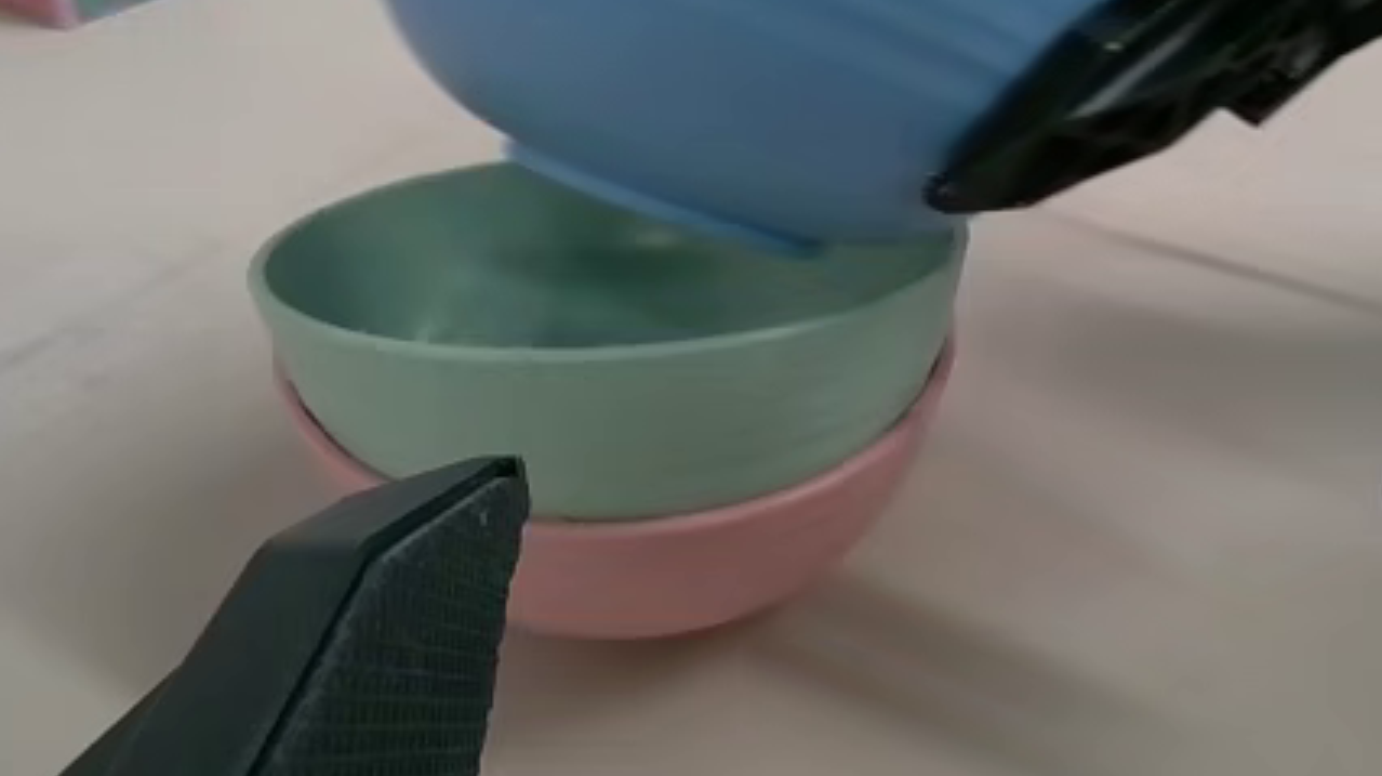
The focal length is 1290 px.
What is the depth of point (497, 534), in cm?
9.6
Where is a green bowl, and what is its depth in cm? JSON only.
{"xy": [472, 313], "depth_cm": 29.4}
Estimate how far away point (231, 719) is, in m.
0.063
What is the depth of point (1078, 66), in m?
0.199
